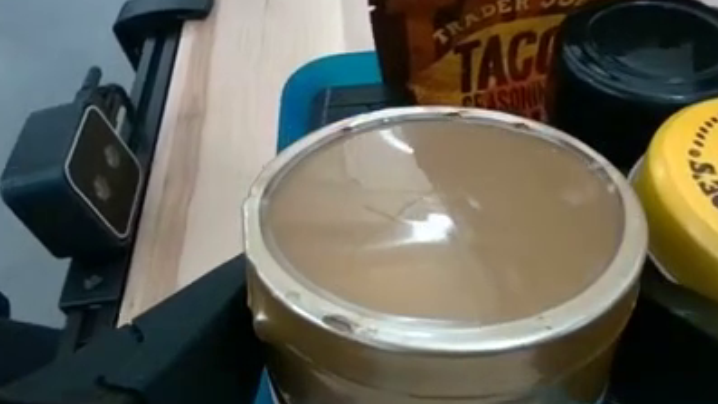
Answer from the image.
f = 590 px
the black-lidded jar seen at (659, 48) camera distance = 12.1 centimetres
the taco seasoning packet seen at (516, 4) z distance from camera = 14.7 centimetres
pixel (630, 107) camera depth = 11.3 centimetres
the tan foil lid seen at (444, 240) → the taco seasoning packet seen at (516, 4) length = 8.9 centimetres
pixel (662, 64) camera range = 11.7 centimetres
